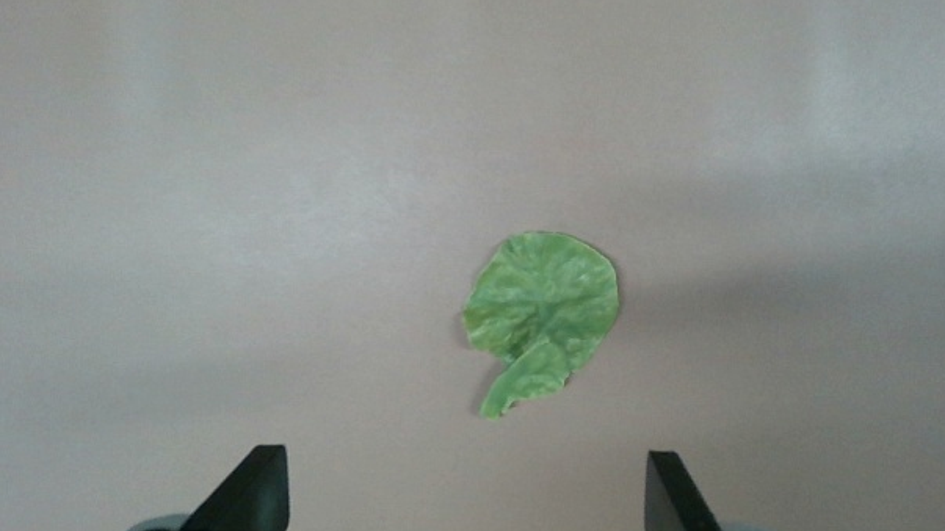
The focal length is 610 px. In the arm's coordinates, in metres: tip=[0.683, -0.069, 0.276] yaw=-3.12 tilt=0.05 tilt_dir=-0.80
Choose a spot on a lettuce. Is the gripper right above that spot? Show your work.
Lettuce: at (541, 314)
Where the gripper would land: (507, 317)
Gap right in the image ≈ 0.024 m
Gap up in the image ≈ 0.002 m
Image right, in the arm's axes = (cos(yaw), sin(yaw)) = (cos(-3.12), sin(-3.12)) = (-1.000, -0.022)
Image up, in the arm's axes = (-sin(yaw), cos(yaw)) = (0.022, -1.000)
Move = gap right × image right + gap up × image up = 0.024 × (-1.000, -0.022) + 0.002 × (0.022, -1.000) = (-0.024, -0.003) m
New position = tip + move = (0.683, -0.069) + (-0.024, -0.003) = (0.659, -0.072) m
Distance to move = √((-0.024)² + (-0.003)²) = 0.024 m
Lined up (within 0.02 m)? 0.024 ≥ 0.02, so no
